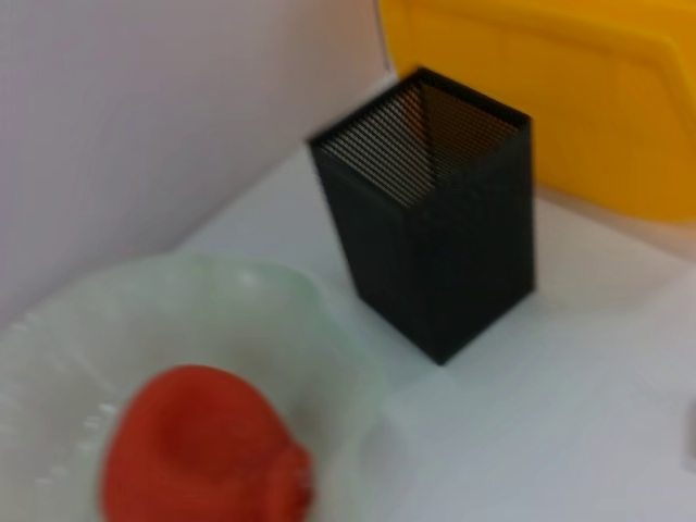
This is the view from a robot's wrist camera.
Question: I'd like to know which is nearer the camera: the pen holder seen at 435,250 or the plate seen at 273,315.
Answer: pen holder

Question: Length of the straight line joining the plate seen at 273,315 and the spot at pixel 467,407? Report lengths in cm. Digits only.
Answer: 10.4

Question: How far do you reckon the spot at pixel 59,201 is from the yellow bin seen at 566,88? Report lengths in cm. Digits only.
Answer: 27.5

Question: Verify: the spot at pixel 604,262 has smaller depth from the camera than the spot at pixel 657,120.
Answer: No

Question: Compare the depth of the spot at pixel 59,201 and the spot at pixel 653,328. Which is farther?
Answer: spot at pixel 59,201

